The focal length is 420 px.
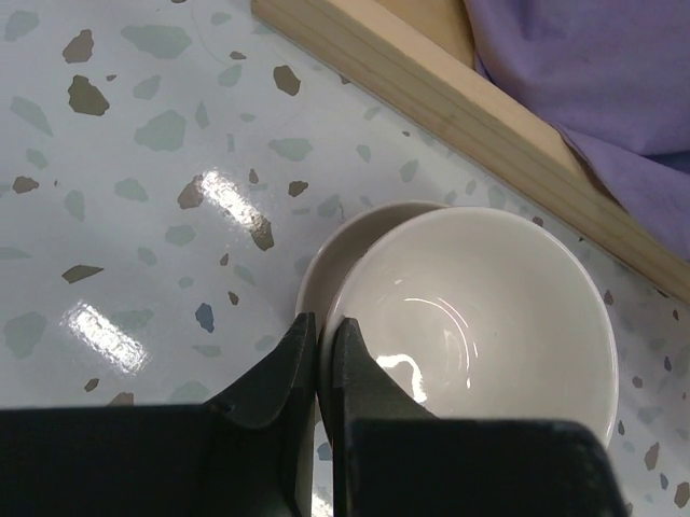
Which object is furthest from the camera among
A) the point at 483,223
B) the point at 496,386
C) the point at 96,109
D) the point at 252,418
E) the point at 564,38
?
the point at 564,38

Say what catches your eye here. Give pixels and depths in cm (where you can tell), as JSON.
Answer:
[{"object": "cream bowl", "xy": [475, 312], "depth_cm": 19.4}, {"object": "beige bowl", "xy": [323, 253]}]

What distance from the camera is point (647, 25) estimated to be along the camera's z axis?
226 millimetres

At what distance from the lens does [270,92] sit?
24.4cm

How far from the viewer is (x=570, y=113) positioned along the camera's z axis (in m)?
0.240

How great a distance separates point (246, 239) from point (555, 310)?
159 millimetres

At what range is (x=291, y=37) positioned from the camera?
0.244 metres

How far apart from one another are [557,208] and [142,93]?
0.261m

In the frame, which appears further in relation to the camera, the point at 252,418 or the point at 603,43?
the point at 603,43

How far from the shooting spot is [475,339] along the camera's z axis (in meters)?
0.198

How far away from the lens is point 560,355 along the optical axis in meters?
0.172

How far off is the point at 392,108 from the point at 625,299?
0.717ft

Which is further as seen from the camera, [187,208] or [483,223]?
[187,208]

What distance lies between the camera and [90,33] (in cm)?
22.0

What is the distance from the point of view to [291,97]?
0.247 meters

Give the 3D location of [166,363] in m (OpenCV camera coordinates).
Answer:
(-0.098, 0.053, 0.220)

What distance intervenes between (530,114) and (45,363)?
0.926ft

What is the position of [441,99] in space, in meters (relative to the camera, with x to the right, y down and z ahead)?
(0.049, -0.090, 0.231)
